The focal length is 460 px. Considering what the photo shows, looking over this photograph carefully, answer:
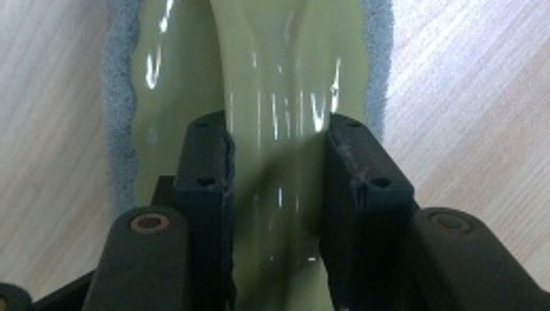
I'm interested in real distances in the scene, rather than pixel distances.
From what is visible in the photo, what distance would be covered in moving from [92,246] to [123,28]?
8.2 centimetres

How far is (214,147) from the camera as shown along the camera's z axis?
89 mm

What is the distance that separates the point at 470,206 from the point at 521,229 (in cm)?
2.3

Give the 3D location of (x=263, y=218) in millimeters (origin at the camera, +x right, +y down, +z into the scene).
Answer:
(-3, 13, 97)

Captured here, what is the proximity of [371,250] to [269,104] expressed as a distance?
1.38 inches

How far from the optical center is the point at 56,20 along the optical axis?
14.3cm

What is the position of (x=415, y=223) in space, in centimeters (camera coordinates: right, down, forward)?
(2.2, 1.1, 7.6)

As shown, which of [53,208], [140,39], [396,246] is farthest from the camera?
[53,208]

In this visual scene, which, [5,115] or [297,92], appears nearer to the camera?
[297,92]

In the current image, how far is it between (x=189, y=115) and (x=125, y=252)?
5.5 cm

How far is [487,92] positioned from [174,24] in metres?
0.12

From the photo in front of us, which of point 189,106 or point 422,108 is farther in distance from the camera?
point 422,108

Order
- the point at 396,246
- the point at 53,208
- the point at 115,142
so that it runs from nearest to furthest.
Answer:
the point at 396,246 → the point at 115,142 → the point at 53,208

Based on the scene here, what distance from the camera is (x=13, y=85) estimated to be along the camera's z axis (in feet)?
0.48

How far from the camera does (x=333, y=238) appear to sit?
9.1 centimetres

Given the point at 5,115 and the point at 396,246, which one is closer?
the point at 396,246

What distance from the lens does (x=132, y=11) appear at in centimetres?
11.8

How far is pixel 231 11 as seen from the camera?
9.4cm

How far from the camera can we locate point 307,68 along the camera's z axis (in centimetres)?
9.8

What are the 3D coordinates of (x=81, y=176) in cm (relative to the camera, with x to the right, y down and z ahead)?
(-6.7, 0.7, 15.4)

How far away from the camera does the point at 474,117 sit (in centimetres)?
17.1

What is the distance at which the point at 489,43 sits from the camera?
6.54 inches

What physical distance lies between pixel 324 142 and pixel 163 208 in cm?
3.9
